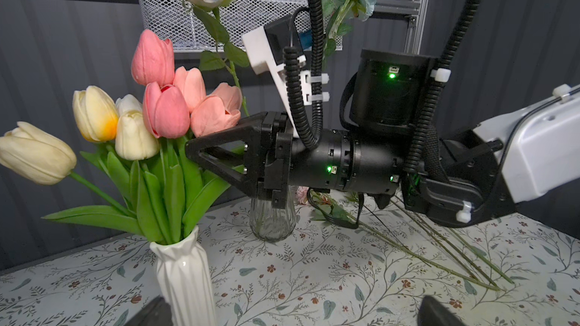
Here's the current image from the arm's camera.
(1) how far do I still have to push forward to be even with the pink tulip @ (152,64)
Measure in centimeters. Digits only.
Solution: 17.3
(2) how far do the fingers have to go forward to get to the stem @ (74,175)
Measure in centimeters. Digits only.
Solution: 12.0
(3) Question for the scene: gripper goes 20 cm ahead in its facing direction — is the white vase @ (182,263) still beyond it? (Y/N)
Solution: N
(4) To line the tool tip up with the pink tulip @ (152,64), do you move up or down in the image?
Solution: up
(5) Horizontal alignment with the stem @ (74,175) requires moving which way, left or right?
Solution: left
